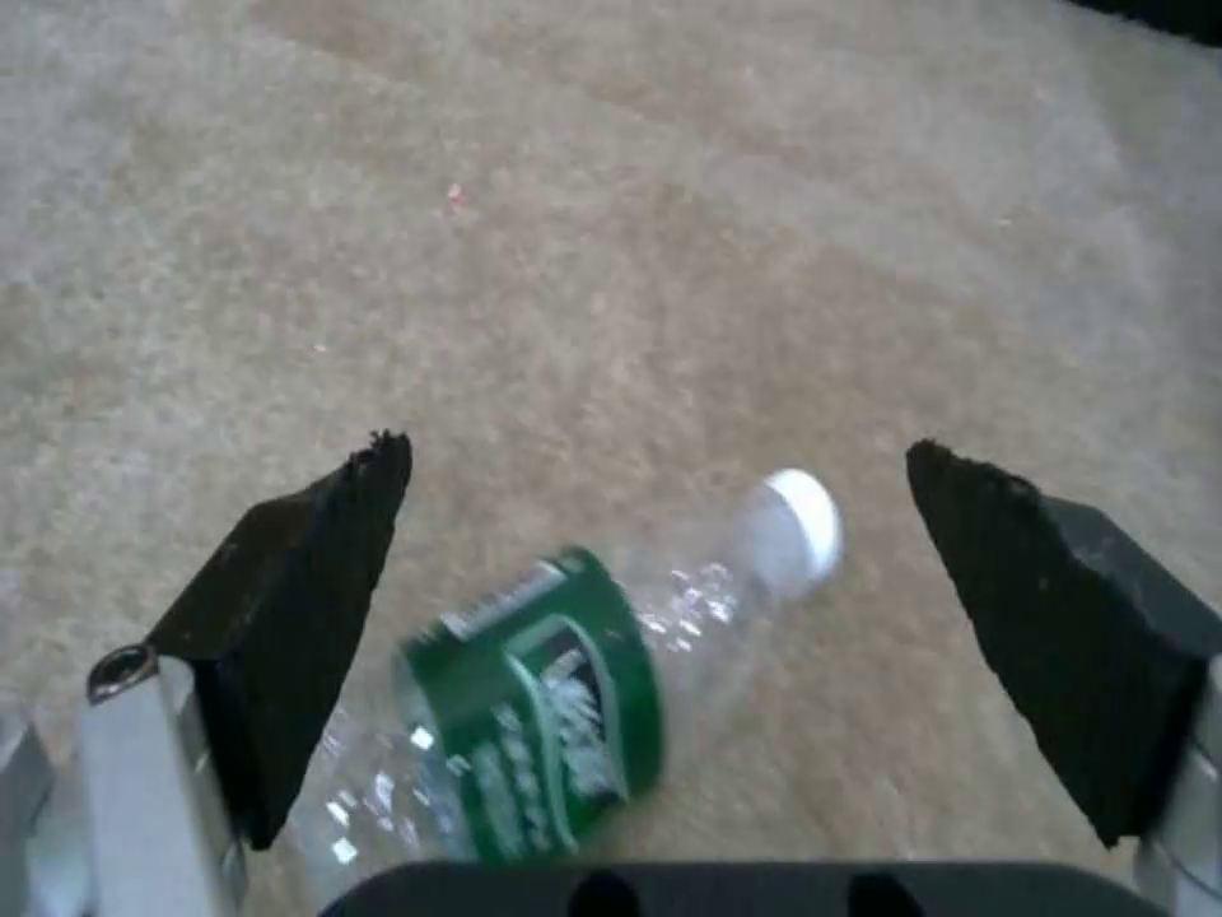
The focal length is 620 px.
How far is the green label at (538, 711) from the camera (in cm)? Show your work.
Actual span ≈ 5.3 cm
Opposite edges: (443, 746), (652, 670)
Span in the image = √((652 − 443)² + (746 − 670)²) = 222 px
Depth = focal length × actual span ÷ span in the image = 620 × 5.3 ÷ 222 = 14.8 cm
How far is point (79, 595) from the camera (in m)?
0.207
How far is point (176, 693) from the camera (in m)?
0.065
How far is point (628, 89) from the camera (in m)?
0.414
